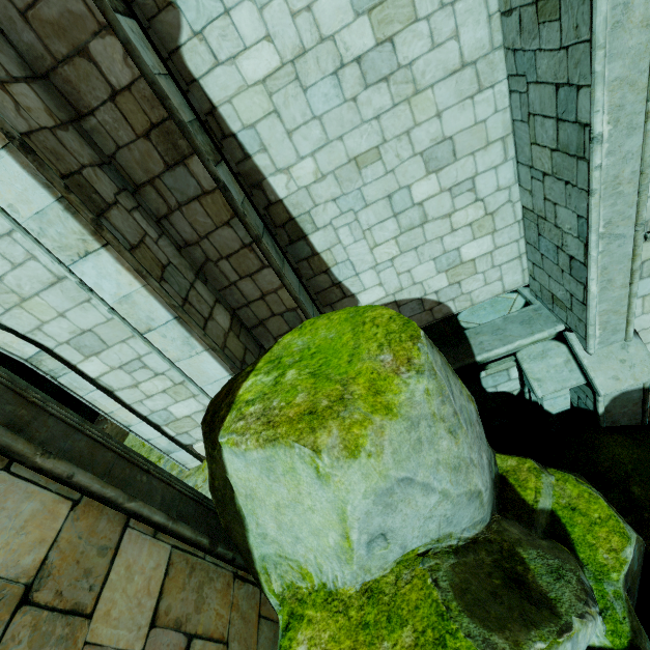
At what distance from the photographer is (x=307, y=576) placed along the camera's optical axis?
238 cm

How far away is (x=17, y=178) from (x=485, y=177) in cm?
545

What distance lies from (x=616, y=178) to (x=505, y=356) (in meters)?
3.01

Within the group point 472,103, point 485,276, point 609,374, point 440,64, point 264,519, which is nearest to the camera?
point 264,519

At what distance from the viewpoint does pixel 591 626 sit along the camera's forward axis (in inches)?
94.2

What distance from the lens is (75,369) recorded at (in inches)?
183

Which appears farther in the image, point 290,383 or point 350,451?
point 290,383

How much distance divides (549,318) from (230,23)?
600 centimetres

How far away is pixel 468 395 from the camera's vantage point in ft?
9.67

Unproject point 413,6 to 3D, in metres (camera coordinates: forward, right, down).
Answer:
(3.64, 0.98, -3.52)

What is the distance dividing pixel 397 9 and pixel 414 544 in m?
5.23

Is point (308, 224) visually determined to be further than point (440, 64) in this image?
Yes

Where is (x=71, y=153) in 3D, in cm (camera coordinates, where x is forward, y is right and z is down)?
(323, -248, -167)

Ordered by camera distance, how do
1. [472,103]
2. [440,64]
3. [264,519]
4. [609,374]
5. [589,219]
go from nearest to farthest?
[264,519] < [589,219] < [440,64] < [472,103] < [609,374]

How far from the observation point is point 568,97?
3.17 metres

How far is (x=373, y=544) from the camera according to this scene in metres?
2.24

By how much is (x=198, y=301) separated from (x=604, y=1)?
15.4 ft

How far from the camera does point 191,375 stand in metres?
4.47

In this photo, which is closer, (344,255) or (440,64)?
(440,64)

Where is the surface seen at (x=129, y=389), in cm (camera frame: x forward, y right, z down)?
(501, -295, 97)

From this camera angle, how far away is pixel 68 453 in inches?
80.1

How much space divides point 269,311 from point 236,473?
300cm

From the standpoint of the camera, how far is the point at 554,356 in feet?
17.7
